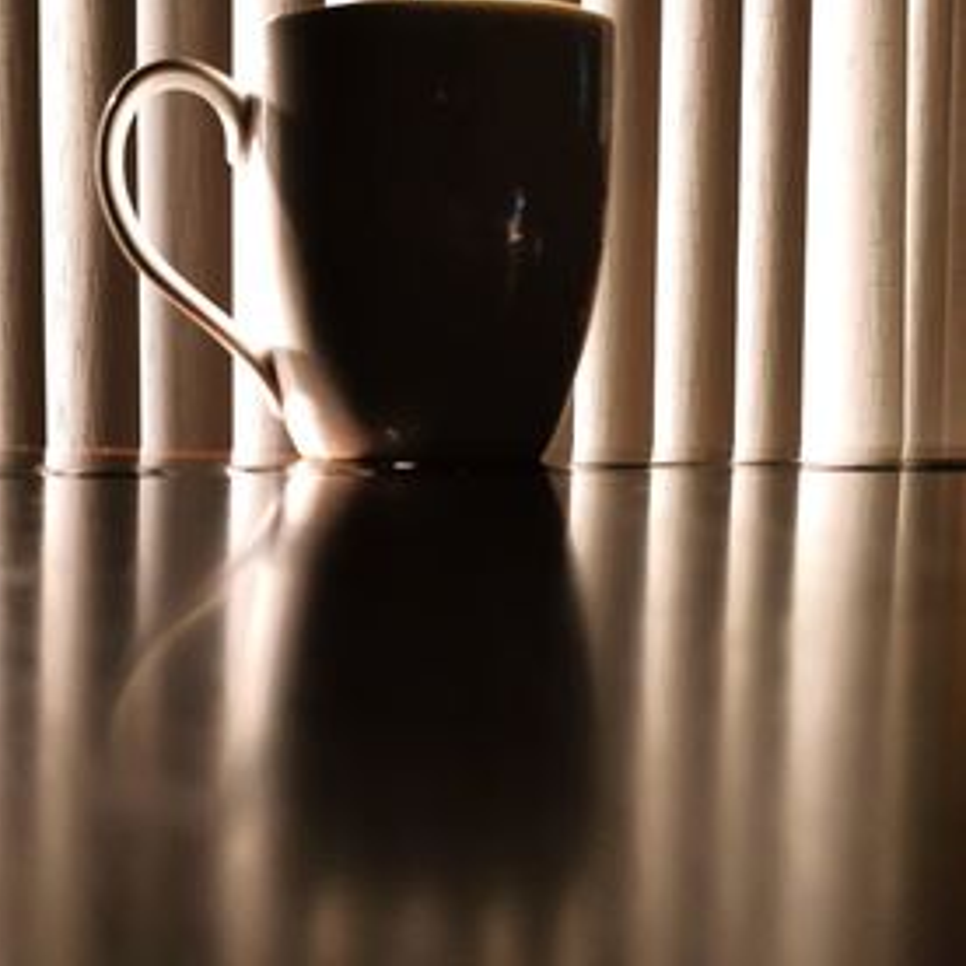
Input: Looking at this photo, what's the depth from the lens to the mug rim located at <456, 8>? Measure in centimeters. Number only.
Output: 68.0
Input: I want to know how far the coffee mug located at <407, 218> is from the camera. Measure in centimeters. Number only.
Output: 67.8
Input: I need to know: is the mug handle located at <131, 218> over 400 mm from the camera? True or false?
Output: true
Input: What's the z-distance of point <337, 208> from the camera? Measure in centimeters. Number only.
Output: 68.3
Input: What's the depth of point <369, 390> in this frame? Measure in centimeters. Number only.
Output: 68.2
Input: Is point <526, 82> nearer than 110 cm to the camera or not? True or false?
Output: true
